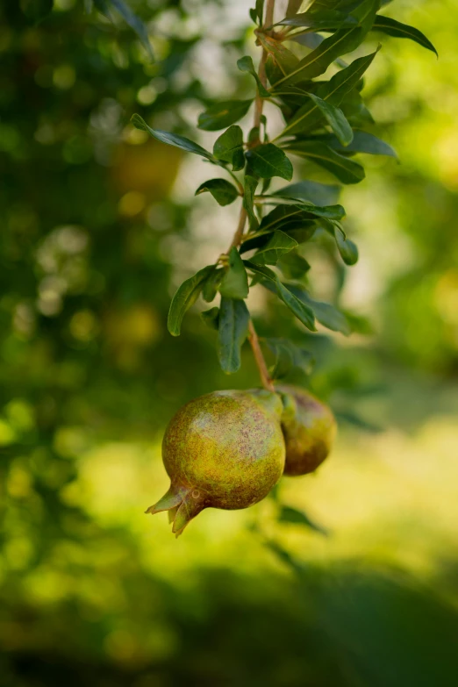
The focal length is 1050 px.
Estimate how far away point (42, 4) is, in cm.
63.4
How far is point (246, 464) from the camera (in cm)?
48.5
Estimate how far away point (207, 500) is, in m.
0.493
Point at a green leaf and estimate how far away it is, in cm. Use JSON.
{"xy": [329, 96], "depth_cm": 50.9}
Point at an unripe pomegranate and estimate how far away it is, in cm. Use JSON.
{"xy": [222, 454], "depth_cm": 48.6}
